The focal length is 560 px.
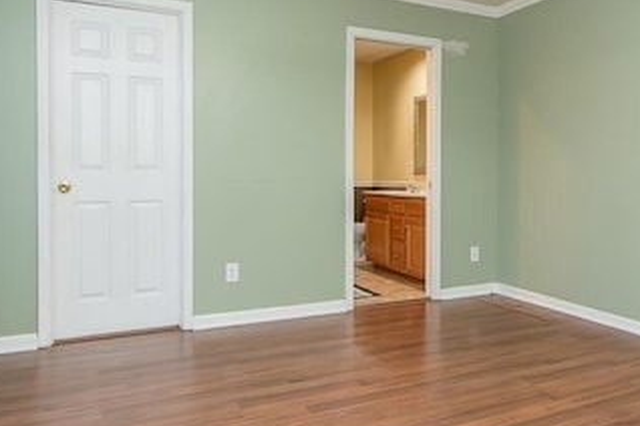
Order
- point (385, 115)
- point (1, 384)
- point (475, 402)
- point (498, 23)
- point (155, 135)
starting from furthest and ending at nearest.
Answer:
point (385, 115)
point (498, 23)
point (155, 135)
point (1, 384)
point (475, 402)

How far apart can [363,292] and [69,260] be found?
231 centimetres

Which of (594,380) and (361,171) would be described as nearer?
(594,380)

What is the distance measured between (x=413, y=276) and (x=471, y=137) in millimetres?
1526

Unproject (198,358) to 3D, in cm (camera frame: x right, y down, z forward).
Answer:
(-65, 80, 337)

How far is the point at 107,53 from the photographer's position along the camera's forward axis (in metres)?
3.76

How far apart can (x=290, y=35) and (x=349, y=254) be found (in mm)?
1673

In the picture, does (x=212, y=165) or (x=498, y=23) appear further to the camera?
(x=498, y=23)

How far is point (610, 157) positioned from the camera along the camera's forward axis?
11.8 ft

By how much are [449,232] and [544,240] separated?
78 centimetres

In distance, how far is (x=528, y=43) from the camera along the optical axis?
4318mm

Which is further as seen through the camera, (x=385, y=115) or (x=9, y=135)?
(x=385, y=115)

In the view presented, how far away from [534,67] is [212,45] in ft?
8.08

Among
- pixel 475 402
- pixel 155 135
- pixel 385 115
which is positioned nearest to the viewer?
pixel 475 402

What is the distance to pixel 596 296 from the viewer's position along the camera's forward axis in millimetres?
3752

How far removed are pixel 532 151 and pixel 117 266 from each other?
3121 mm

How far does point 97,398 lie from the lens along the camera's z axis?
285 centimetres

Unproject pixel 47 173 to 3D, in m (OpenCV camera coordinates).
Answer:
(-1.58, -0.25, 3.63)

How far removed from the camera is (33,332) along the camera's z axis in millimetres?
3666

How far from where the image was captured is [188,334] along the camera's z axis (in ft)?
12.7

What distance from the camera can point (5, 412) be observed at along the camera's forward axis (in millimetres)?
2732

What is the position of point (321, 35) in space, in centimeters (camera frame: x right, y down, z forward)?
(3, -133, 413)

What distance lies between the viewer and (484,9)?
180 inches
